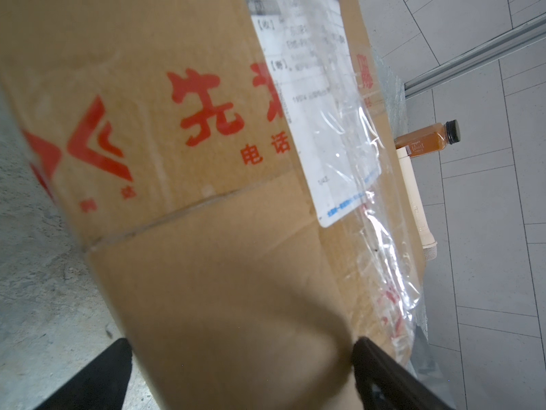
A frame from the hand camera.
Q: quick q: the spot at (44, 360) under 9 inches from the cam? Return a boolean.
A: true
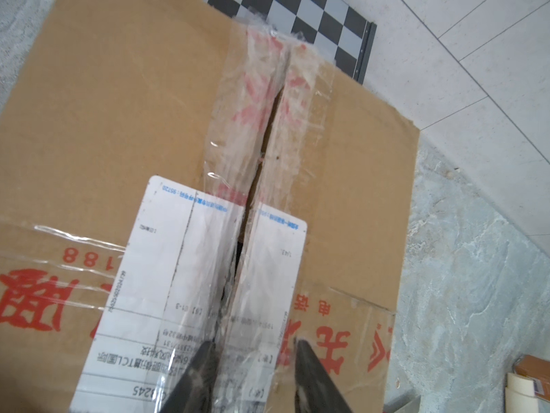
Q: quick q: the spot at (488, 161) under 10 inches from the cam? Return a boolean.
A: false
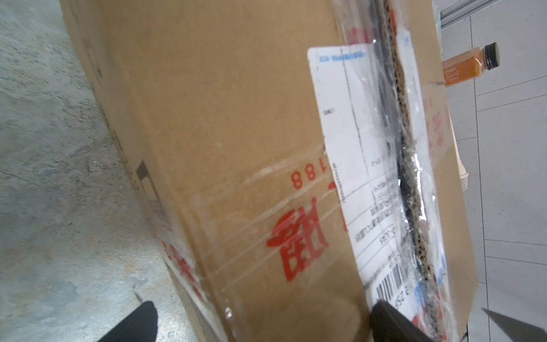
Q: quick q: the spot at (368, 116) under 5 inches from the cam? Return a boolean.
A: true
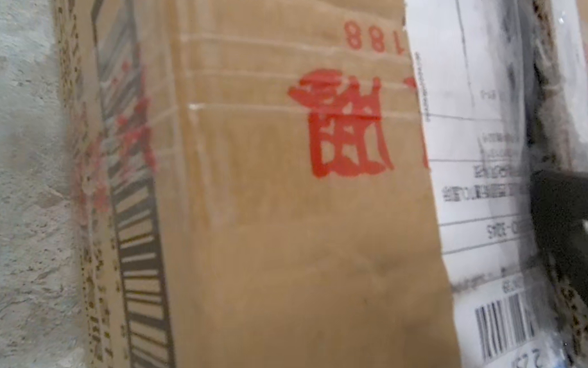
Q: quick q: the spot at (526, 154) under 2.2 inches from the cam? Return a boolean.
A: false
